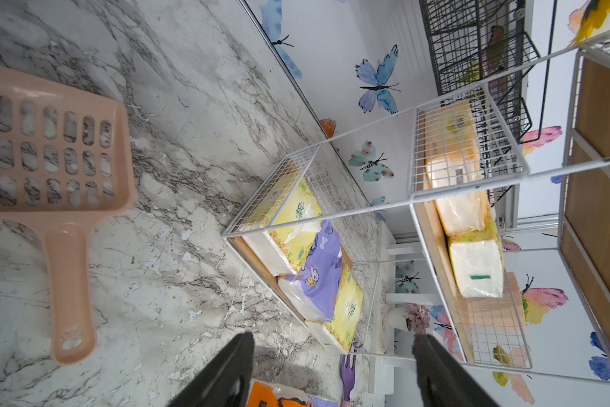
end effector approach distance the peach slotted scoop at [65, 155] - 4.9 in
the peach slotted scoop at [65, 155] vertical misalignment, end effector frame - Up 1.7 in
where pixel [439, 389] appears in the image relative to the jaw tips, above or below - Below
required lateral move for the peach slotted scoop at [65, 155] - Left
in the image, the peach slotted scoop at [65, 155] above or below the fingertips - Above
